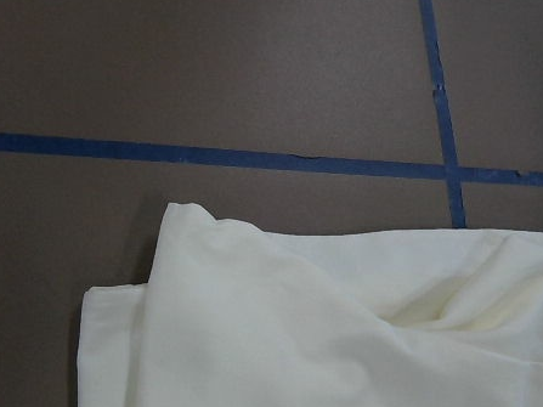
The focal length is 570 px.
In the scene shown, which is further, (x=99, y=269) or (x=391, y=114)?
(x=391, y=114)

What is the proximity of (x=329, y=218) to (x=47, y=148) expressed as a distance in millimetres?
154

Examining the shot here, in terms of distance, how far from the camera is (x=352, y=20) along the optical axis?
0.370m

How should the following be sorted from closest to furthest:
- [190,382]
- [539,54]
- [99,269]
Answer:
[190,382] < [99,269] < [539,54]

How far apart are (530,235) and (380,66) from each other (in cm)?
14.1

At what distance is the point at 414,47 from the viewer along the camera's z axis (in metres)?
0.377

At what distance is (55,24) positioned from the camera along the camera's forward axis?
31.6cm

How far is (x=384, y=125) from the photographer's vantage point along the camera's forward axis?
35.0 centimetres

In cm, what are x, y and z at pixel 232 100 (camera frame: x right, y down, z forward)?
(-2.2, -5.9, 32.8)

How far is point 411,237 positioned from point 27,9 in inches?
9.77

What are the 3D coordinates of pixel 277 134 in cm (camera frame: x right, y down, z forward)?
(0.4, -4.0, 32.8)

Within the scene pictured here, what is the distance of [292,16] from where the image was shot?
35.8cm

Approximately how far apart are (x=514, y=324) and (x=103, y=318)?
8.51 inches

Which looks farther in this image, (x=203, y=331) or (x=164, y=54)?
(x=164, y=54)

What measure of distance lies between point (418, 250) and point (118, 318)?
16.5 cm

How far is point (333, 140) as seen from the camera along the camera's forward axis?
33.6cm

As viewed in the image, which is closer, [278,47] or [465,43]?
[278,47]

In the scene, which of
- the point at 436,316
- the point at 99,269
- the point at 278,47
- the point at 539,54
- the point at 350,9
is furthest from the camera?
the point at 539,54

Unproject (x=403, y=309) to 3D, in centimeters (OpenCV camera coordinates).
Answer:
(7.1, 5.7, 30.3)

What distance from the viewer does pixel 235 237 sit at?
0.281m

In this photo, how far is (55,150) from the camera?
29.2 centimetres

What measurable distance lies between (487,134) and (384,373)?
0.588ft

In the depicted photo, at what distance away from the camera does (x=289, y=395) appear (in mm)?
265
